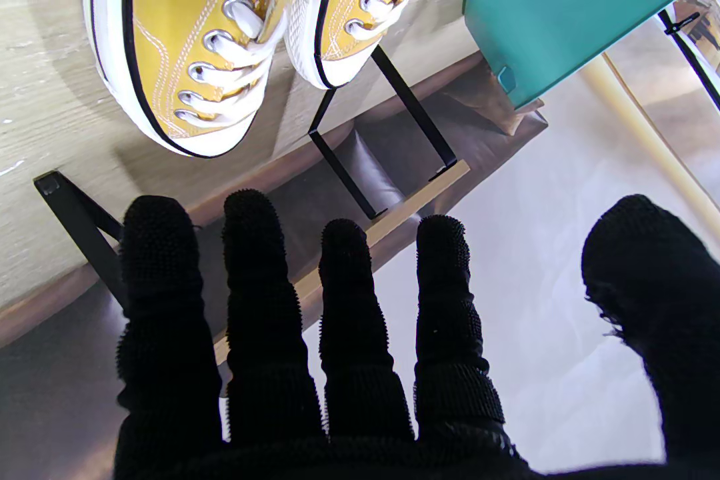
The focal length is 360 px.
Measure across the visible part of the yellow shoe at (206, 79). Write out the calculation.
True size ≈ 7.6 cm
Endpoints: (103, 79), (267, 79)
Size in the image = 267 - 103 = 164 px
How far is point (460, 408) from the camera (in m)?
0.09
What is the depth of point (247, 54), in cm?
15.7
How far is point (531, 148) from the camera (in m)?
0.69
